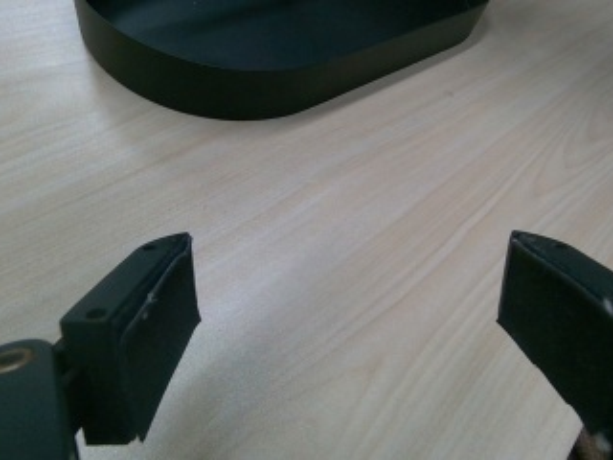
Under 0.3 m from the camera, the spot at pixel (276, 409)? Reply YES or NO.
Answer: YES
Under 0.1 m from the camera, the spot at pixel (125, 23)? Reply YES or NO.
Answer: NO
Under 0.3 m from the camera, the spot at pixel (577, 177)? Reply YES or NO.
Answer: YES
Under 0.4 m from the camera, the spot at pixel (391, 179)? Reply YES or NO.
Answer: YES
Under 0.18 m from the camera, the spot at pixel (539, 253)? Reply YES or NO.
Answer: YES
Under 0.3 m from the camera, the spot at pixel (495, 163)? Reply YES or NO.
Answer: YES
